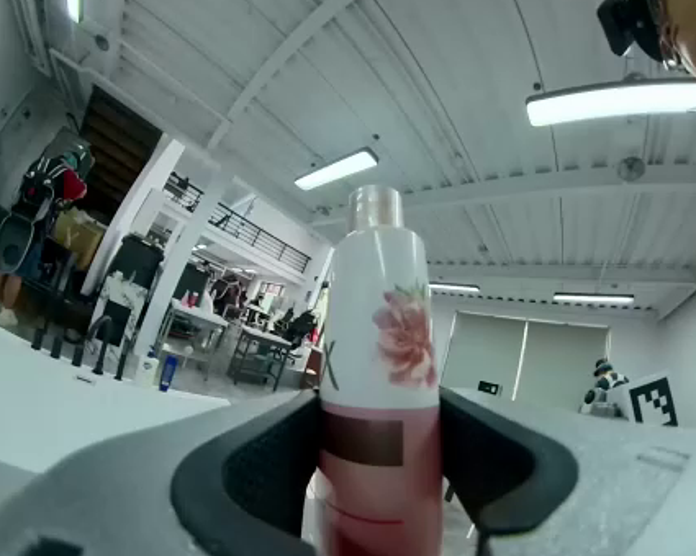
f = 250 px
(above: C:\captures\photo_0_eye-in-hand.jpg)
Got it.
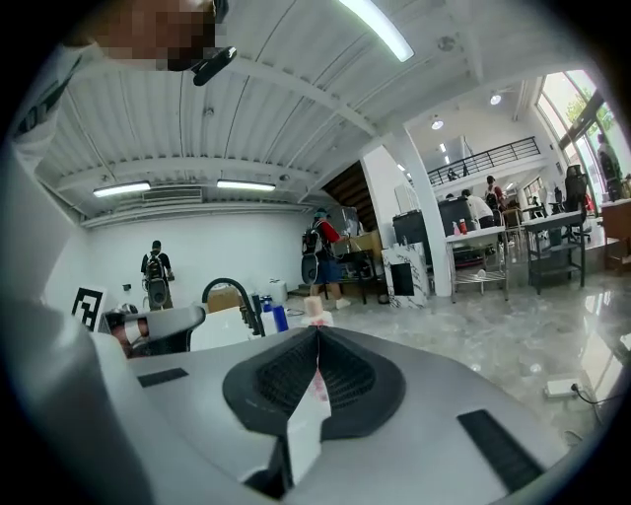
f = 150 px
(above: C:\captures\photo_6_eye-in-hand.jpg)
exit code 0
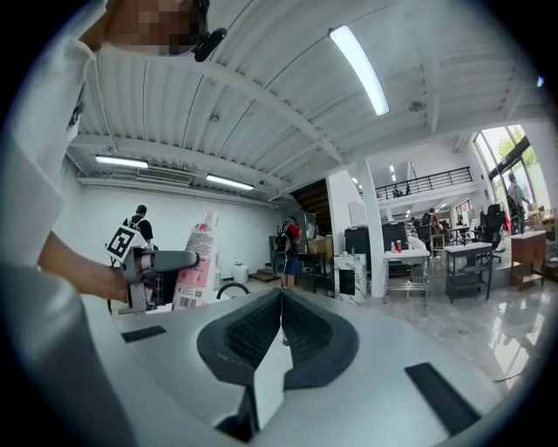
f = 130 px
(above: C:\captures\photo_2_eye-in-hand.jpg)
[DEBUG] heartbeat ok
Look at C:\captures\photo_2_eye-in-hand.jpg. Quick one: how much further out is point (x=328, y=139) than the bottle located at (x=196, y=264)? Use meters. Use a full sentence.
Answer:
Depth-wise, point (x=328, y=139) exceeds the bottle located at (x=196, y=264) by 1.97 metres.
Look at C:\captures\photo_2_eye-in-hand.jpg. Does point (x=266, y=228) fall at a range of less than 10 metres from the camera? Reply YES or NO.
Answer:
YES
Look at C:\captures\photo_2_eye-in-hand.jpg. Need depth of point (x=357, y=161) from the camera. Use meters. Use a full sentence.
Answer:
Point (x=357, y=161) appears at a camera distance of 2.37 metres.
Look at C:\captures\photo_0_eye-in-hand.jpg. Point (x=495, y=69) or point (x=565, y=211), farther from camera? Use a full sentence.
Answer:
Measured from the camera, the farther of point (x=495, y=69) and point (x=565, y=211) is point (x=565, y=211).
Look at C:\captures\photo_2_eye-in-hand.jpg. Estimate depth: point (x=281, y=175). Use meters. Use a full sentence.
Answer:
The distance from the camera to point (x=281, y=175) is 3.50 metres.
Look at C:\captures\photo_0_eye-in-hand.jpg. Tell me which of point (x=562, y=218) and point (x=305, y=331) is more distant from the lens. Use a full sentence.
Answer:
Between point (x=562, y=218) and point (x=305, y=331), the object deeper in the scene is point (x=305, y=331).
